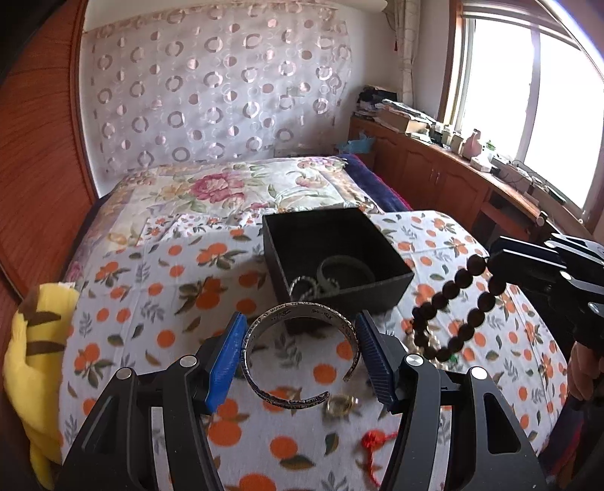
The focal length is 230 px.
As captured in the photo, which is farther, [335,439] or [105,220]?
[105,220]

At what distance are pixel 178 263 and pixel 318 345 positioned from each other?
201mm

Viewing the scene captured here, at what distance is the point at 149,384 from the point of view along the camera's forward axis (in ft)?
0.202

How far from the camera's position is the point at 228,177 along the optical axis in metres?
1.089

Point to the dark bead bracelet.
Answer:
[459,308]

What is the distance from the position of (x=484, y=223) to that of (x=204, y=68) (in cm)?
230.8

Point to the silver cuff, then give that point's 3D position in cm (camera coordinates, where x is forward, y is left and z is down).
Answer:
[302,340], at (21.2, -0.1, 7.9)

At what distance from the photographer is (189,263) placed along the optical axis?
0.274 meters

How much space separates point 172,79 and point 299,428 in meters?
2.112

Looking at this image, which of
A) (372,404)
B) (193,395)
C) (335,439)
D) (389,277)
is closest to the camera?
(193,395)

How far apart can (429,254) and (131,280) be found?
0.430 metres

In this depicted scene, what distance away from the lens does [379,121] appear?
168.0 centimetres

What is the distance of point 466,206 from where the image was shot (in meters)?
1.122

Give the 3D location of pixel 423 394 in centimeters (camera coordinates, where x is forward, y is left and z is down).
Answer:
(5.7, -3.9, 4.4)

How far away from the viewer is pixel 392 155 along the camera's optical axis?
1.610 metres

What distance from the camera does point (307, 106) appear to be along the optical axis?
1.748 meters

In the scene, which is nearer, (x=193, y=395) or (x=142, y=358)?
(x=193, y=395)

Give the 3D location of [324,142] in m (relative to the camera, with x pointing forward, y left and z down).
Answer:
(2.014, -0.219, -1.084)

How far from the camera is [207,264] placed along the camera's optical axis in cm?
27.6
